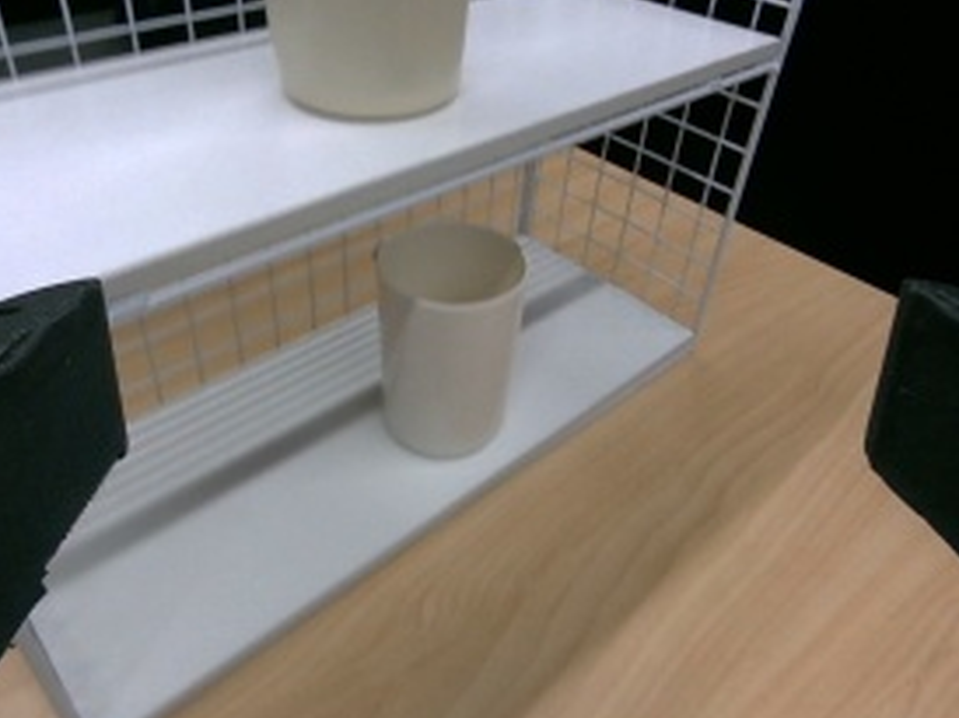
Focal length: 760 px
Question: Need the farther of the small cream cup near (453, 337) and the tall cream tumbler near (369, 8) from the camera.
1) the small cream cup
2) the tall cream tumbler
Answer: 1

